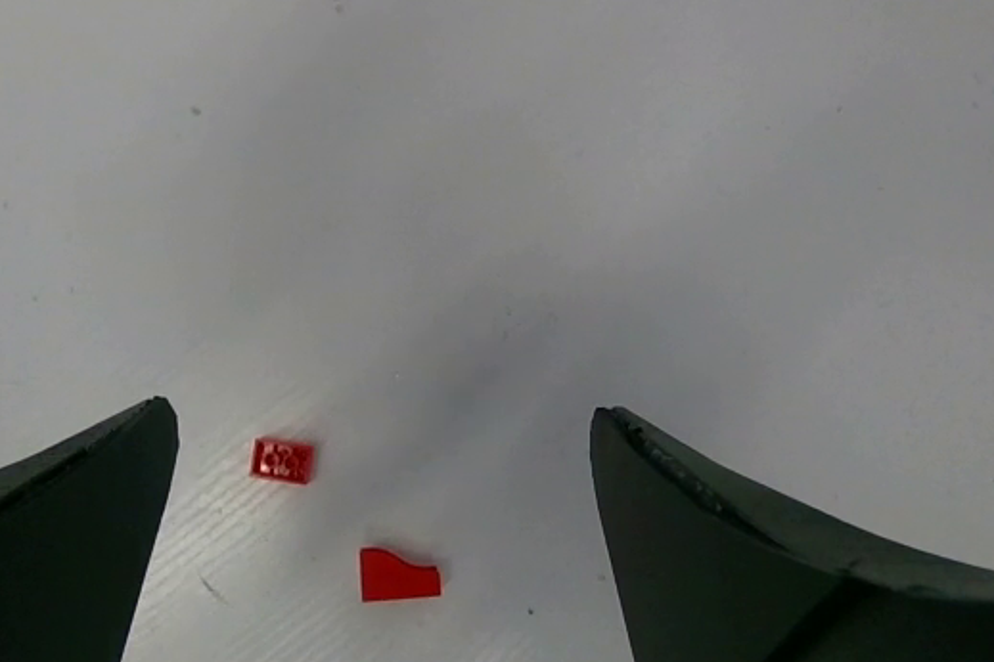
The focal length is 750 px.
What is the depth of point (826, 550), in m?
0.078
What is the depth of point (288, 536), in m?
0.311
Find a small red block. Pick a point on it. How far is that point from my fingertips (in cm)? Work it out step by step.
Where the fingertips would meet: at (381, 417), depth ~ 14.9 cm
Small red block: at (389, 580), depth ~ 30.0 cm
Ahead = object depth - fingertip depth = 30.0 - 14.9 = 15.1 cm
Right of the fingertips ~ -0.3 cm
Down from the fingertips ~ 8.3 cm
Total distance = sqrt(ahead**2 + right**2 + down**2) = sqrt(15.1**2 + (-0.3)**2 + 8.3**2) = 17.2 cm
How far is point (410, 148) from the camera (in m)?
0.338
